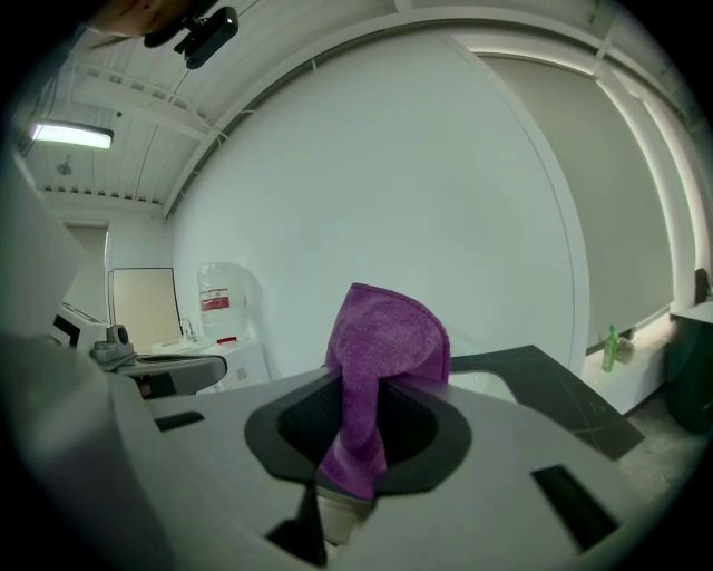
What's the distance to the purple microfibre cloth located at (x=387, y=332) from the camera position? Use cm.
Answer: 9.7cm
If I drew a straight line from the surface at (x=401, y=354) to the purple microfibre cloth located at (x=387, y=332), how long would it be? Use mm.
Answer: 15mm
